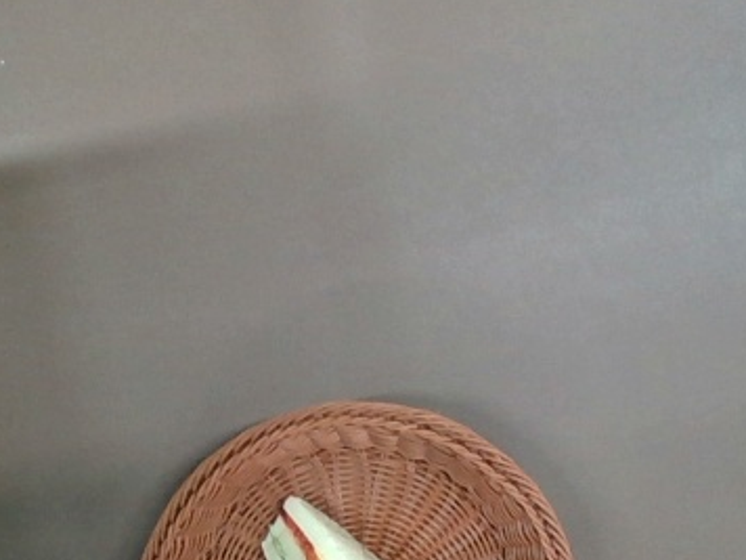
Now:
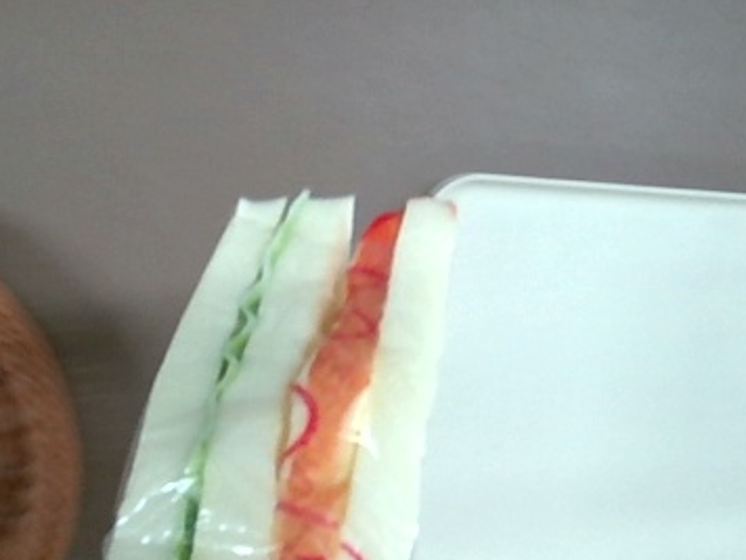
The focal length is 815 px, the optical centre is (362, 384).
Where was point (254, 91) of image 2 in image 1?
[659, 275]
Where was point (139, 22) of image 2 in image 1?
[566, 238]
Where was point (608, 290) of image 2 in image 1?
out of view
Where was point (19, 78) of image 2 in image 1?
[478, 295]
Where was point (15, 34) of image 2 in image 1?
[473, 263]
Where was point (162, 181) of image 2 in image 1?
[593, 356]
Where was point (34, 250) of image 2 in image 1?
[497, 426]
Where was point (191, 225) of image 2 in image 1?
[619, 387]
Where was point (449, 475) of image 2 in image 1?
out of view
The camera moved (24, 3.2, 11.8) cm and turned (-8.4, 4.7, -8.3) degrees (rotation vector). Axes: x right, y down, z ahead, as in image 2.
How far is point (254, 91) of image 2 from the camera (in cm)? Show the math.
Same point in image 1: (659, 275)
Lens distortion: small
Corrected for the turn = (659, 275) rotated by (8.4, -4.7, 8.3) degrees = (613, 195)
Shift in x = 613 - 254 = 359 px
Pixels from centre = 613 - 362 = 251 px
Depth = (focal length * move right - pixels from centre * move ahead) / shift = (815 * 24 - 251 * 11.8) / 359 = (19560 - 2961.8) / 359 = 16598.2 / 359 = 46.2 cm
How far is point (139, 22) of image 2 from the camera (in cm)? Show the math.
Same point in image 1: (566, 238)
Lens distortion: small
Corrected for the turn = (566, 238) rotated by (8.4, -4.7, 8.3) degrees = (530, 142)
Shift in x = 530 - 139 = 391 px
Pixels from centre = 530 - 362 = 168 px
Depth = (focal length * move right - pixels from centre * move ahead) / shift = (815 * 24 - 168 * 11.8) / 391 = (19560 - 1982.4) / 391 = 17577.6 / 391 = 45.0 cm
